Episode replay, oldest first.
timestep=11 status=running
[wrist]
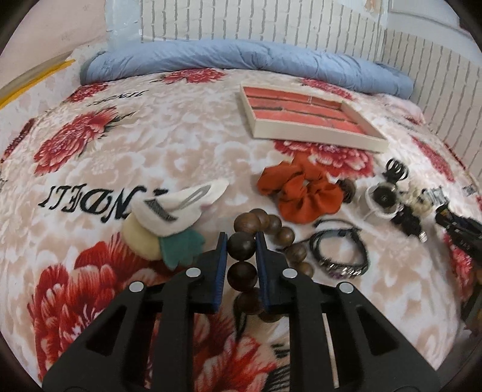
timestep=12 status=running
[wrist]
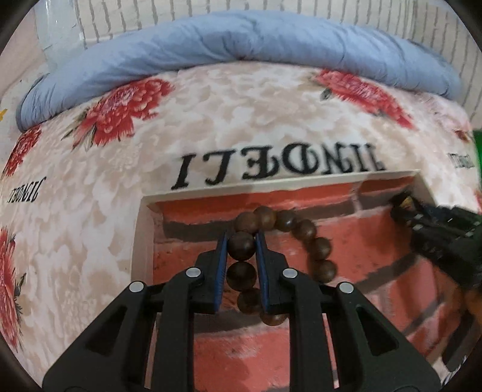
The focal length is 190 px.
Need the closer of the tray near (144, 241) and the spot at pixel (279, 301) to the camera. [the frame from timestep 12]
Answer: spot at pixel (279, 301)
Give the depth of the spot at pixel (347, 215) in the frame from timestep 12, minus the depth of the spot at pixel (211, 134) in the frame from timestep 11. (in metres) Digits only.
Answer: -0.134
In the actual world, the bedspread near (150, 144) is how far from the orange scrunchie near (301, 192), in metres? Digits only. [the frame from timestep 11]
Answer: 0.236
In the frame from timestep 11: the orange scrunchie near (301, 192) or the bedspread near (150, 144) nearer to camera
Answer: orange scrunchie
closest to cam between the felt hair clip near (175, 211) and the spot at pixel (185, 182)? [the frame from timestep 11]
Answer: felt hair clip near (175, 211)
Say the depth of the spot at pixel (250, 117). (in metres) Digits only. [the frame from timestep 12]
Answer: 0.252
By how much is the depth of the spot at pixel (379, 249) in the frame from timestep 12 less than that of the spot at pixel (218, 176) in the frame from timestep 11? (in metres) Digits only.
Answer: 0.090
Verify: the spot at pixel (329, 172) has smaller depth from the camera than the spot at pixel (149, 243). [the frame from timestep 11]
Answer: No
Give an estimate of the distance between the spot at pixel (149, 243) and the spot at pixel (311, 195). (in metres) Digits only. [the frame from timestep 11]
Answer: 0.166
